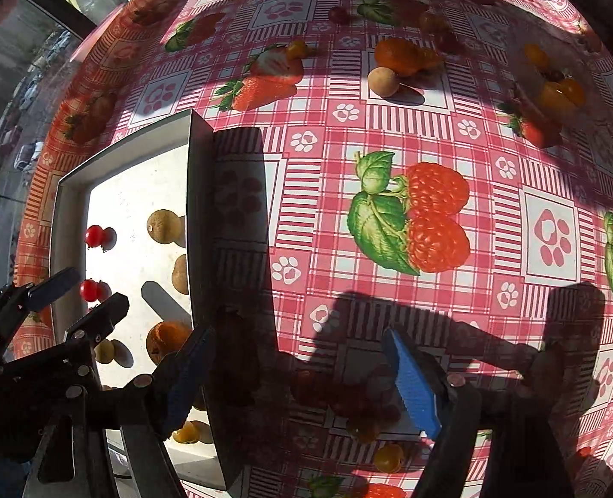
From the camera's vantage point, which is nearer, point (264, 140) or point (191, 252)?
point (191, 252)

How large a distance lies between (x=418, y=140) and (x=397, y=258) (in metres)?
0.09

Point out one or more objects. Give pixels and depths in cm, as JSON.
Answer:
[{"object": "worktop", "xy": [498, 231], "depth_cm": 14.7}]

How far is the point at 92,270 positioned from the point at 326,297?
234 millimetres

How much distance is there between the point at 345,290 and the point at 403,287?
37 millimetres

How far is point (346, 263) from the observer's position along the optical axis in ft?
0.54

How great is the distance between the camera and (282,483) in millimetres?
151

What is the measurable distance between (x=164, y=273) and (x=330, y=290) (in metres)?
0.13

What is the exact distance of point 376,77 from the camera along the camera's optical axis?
0.513 feet

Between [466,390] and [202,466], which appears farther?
[202,466]

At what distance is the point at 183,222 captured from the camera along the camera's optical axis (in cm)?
18.8

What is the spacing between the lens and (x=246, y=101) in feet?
0.64

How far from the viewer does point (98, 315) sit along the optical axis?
0.12 meters

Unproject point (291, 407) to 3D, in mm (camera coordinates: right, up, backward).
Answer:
(-9, -110, -159)

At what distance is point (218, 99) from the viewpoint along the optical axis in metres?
0.20

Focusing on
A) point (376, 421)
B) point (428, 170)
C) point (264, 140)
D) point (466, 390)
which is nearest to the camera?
point (466, 390)

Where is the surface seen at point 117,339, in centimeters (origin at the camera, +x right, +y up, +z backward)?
(-17.5, -8.3, -18.9)

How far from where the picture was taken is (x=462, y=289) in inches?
5.86
